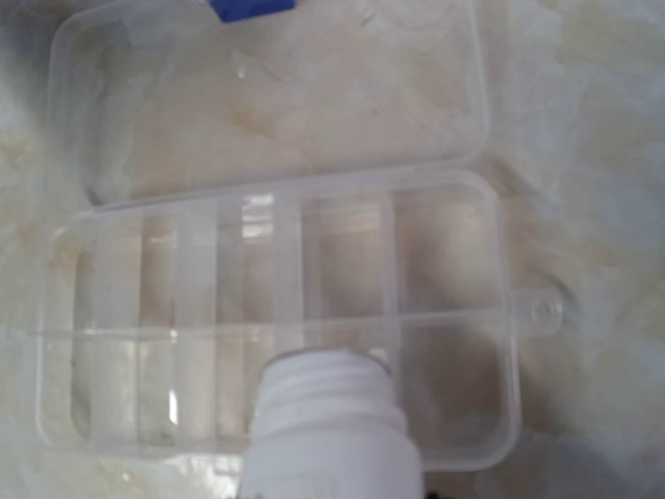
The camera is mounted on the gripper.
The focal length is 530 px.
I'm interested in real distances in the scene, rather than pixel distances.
the spot at pixel (512, 245) distance from the spot at pixel (81, 16): 17.8 cm
camera range to the spot at pixel (512, 245): 12.9 cm
greater camera distance (the spot at pixel (398, 177), the spot at pixel (81, 16)): the spot at pixel (81, 16)
